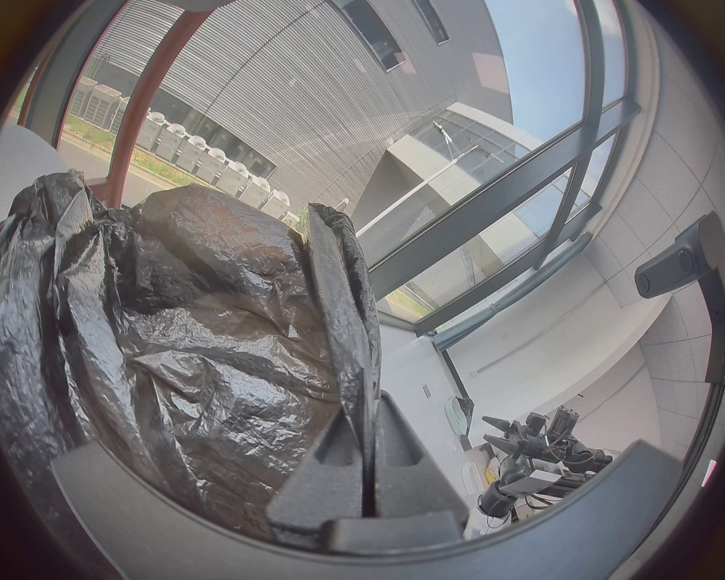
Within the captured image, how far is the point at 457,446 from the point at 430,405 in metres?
0.61

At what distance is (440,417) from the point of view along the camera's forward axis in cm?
155.2

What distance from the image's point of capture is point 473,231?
84.0cm

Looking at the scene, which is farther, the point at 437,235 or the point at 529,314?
the point at 529,314

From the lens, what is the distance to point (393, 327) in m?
1.85

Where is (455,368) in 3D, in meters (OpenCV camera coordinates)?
(1.474, 1.230, 2.809)

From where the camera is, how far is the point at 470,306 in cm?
212.1

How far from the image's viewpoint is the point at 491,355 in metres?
2.57

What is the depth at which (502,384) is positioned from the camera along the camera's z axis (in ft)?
7.72

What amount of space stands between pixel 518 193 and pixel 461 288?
56.07 inches

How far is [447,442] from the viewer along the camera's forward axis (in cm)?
136.6

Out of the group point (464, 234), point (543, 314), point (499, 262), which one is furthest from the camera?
point (543, 314)

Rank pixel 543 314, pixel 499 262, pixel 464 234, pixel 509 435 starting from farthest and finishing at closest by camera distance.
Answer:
pixel 543 314 > pixel 499 262 > pixel 464 234 > pixel 509 435

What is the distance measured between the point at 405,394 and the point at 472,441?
1.18 meters

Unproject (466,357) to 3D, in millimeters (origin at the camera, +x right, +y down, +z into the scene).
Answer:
(1629, 1046, 2767)

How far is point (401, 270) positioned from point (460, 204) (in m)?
0.46

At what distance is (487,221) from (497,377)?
2.70 metres

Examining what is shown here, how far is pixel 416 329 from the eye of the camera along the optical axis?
2334 millimetres

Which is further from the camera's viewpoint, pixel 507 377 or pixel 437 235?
pixel 507 377

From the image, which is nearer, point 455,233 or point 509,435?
point 509,435

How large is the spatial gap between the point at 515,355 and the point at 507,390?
527 millimetres

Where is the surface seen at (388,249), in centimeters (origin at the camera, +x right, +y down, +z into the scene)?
(14.1, -22.6, 105.0)

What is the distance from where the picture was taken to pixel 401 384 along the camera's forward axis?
1.33m
